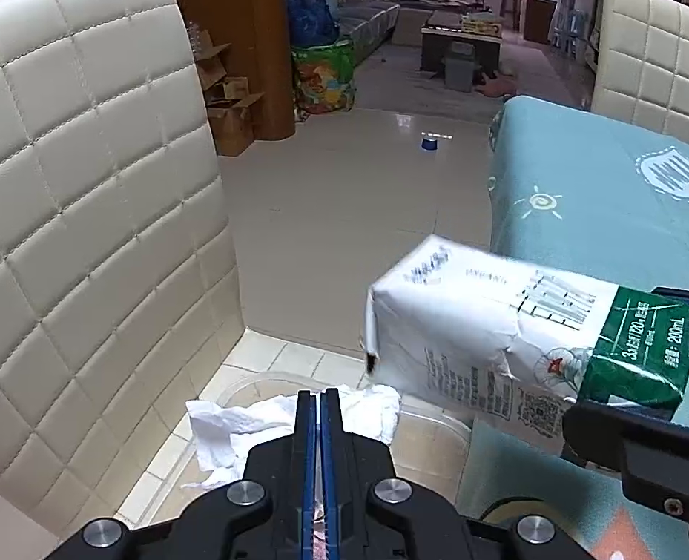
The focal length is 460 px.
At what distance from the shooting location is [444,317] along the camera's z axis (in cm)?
13.0

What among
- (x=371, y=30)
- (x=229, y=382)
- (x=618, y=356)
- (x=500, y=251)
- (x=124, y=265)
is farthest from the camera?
(x=371, y=30)

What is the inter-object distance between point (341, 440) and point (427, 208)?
1.712 metres

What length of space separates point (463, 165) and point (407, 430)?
1.864m

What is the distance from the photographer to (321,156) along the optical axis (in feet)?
6.852

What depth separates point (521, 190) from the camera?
1.175 ft

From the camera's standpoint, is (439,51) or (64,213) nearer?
(64,213)

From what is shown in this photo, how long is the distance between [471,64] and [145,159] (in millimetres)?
2986

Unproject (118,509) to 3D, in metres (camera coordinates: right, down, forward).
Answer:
(-0.255, 0.263, 0.425)

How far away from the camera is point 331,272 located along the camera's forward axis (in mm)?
1462

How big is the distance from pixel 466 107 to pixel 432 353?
2869 millimetres

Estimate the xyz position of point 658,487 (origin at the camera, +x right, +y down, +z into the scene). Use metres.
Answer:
(0.068, 0.043, 0.073)

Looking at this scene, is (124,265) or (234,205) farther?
(234,205)

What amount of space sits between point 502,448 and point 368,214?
5.097 feet

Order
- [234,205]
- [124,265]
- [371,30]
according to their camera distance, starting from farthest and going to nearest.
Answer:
[371,30], [234,205], [124,265]

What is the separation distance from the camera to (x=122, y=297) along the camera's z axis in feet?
1.277

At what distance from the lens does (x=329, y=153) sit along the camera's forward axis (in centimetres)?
211.8

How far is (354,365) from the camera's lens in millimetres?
607

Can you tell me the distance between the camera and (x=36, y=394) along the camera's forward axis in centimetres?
30.0

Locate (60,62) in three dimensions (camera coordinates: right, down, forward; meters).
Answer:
(-0.217, -0.171, 0.273)

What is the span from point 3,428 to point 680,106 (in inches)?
38.21

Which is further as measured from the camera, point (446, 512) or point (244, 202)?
point (244, 202)

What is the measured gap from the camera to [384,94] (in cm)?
278.9
